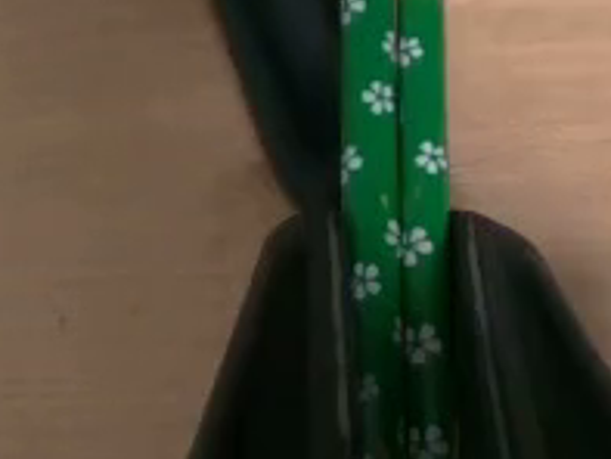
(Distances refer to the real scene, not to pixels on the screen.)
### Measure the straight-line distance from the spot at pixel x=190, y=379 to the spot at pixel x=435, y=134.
Around 4.6 cm.

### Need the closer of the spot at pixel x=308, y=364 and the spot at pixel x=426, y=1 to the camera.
The spot at pixel x=308, y=364.

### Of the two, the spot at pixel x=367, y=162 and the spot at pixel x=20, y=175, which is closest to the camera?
The spot at pixel x=367, y=162.

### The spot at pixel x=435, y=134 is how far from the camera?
Around 12.8 cm.

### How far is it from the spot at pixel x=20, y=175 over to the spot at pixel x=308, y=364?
Around 6.6 cm.

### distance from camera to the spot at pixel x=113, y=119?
Around 14.9 cm.

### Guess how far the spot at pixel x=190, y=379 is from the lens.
Around 13.7 cm.

